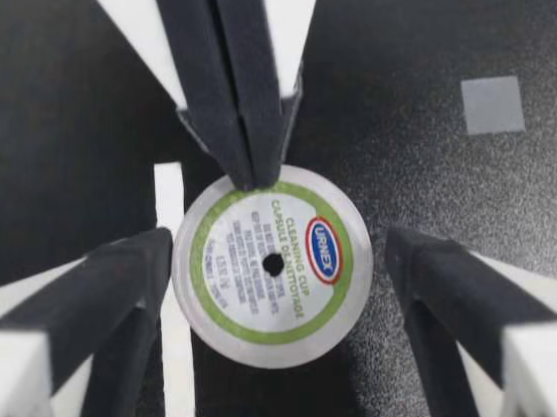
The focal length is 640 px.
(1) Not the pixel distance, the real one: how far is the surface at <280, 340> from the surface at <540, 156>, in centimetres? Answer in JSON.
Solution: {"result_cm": 11.2}
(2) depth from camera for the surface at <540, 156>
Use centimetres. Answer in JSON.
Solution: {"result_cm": 20.8}
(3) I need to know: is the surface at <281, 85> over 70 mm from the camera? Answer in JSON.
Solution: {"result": true}
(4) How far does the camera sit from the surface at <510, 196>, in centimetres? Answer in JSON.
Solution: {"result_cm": 20.6}
